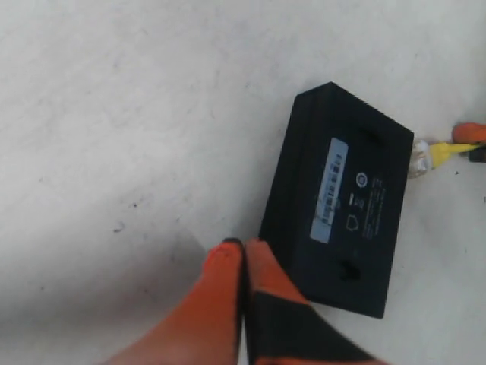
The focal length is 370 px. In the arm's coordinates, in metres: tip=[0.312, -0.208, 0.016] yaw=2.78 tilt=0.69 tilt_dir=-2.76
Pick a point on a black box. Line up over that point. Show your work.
Black box: pixel (329, 226)
Spot straight below the gripper: (219, 257)
Error right in the picture ~ 0.032 m
Error up in the picture ~ 0.011 m
Picture right, in the arm's axes = (cos(yaw), sin(yaw)) = (cos(2.78), sin(2.78)) = (-0.935, 0.354)
Picture up, in the arm's axes = (-sin(yaw), cos(yaw)) = (-0.354, -0.935)
Move = error right * picture right + error up * picture up = 0.032 * (-0.935, 0.354) + 0.011 * (-0.354, -0.935) = (-0.034, 0.001) m
Target = tip + move = (0.312, -0.208) + (-0.034, 0.001) = (0.278, -0.207) m
Distance to move = sqrt((-0.034)**2 + 0.001**2) = 0.034 m
Lined up to begin with (within 0.02 m)? 0.034 >= 0.02, so no
